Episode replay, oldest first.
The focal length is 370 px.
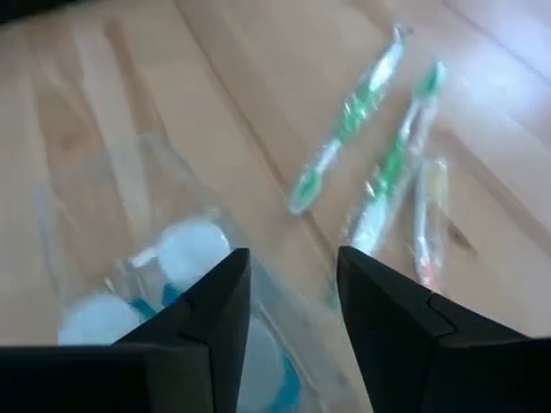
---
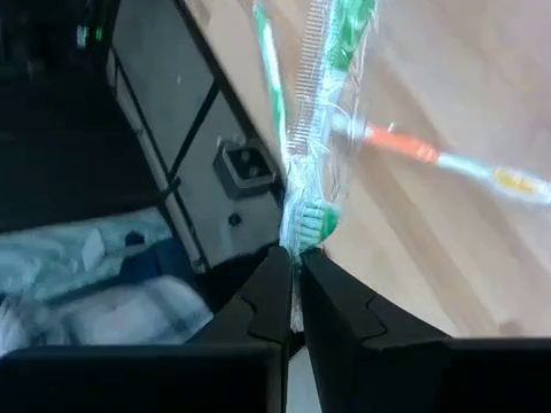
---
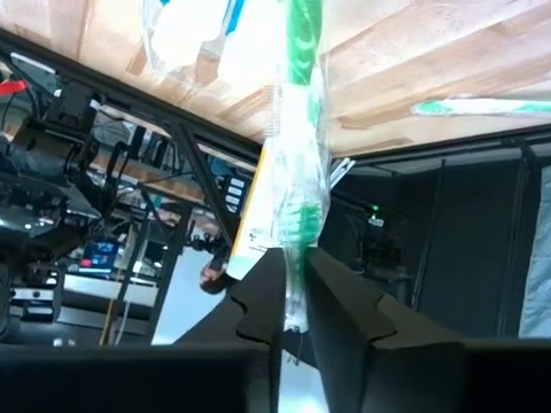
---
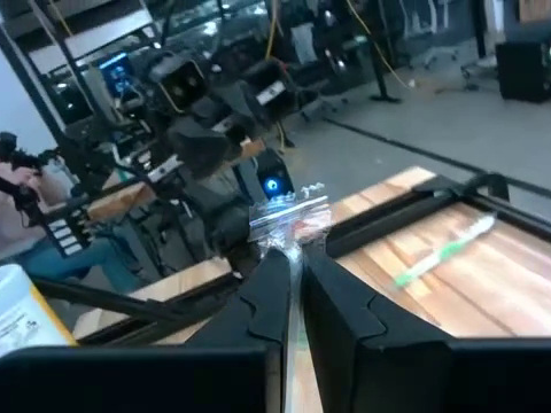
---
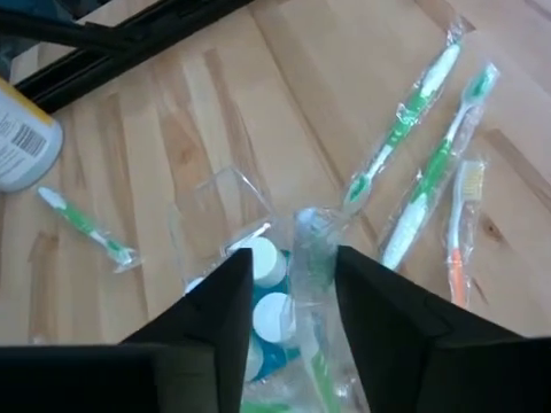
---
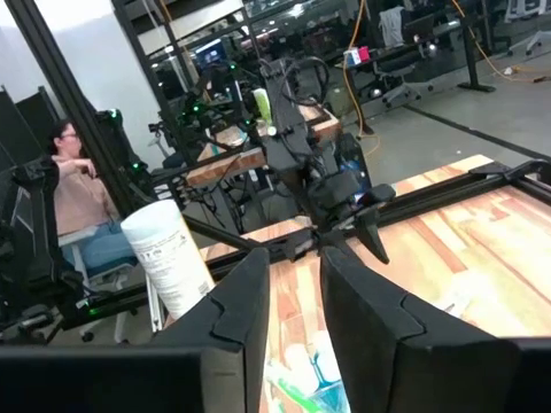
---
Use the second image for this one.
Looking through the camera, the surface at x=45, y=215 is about 2011 mm away.
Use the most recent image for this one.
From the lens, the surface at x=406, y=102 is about 4464 mm away.
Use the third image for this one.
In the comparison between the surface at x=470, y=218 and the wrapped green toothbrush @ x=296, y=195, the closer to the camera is the wrapped green toothbrush @ x=296, y=195.
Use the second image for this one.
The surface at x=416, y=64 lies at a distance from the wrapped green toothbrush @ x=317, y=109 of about 171 mm.
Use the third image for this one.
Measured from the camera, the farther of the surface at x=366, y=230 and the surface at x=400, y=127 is the surface at x=366, y=230.
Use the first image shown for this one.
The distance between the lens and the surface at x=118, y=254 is 219 mm.
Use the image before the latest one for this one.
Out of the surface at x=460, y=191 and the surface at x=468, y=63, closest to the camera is the surface at x=460, y=191.
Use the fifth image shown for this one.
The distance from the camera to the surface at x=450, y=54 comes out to 315 mm.
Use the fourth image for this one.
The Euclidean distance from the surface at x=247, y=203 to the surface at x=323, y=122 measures 4128 mm.
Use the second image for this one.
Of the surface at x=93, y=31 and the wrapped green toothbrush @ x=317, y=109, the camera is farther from the surface at x=93, y=31.
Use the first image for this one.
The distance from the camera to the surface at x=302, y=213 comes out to 227 mm.
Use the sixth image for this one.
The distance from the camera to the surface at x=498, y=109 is 3270 mm.
